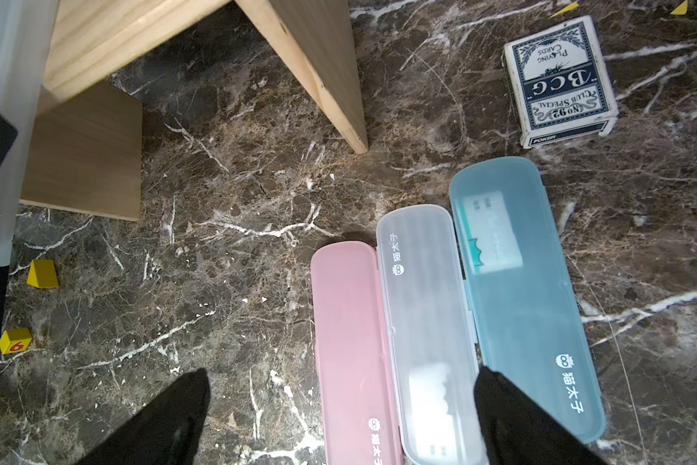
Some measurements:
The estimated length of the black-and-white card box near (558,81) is 9.5 cm.
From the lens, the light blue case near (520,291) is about 23.2 cm away.
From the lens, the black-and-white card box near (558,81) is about 24.0 cm away.
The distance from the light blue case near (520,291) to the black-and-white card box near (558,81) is 17.2 cm.
